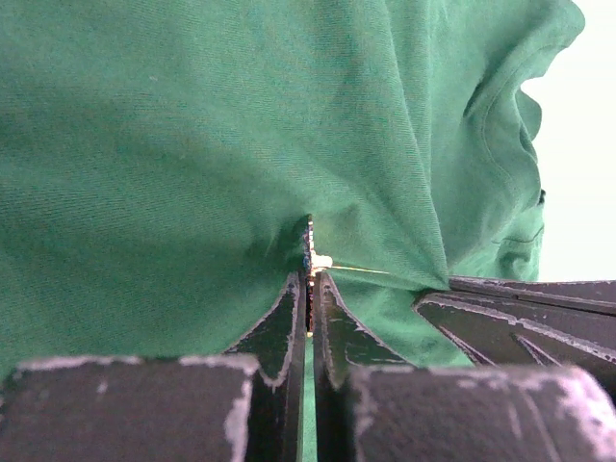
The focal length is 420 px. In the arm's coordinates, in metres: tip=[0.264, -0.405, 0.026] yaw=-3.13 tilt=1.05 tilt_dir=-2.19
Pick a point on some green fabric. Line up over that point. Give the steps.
Green fabric: pixel (132, 132)
Spot straight below the gripper: (289, 279)
Error right in the image ≈ -0.057 m
Error up in the image ≈ 0.049 m
Image right, in the arm's axes = (cos(yaw), sin(yaw)) = (cos(-3.13), sin(-3.13)) = (-1.000, -0.012)
Image up, in the arm's axes = (-sin(yaw), cos(yaw)) = (0.012, -1.000)
Move = error right × image right + error up × image up = -0.057 × (-1.000, -0.012) + 0.049 × (0.012, -1.000) = (0.058, -0.048) m
Goal = tip + move = (0.264, -0.405) + (0.058, -0.048) = (0.322, -0.453) m
Length of the move = √(0.058² + (-0.048)²) = 0.075 m
Lined up to begin with (within 0.02 m)? 0.075 ≥ 0.02, so no
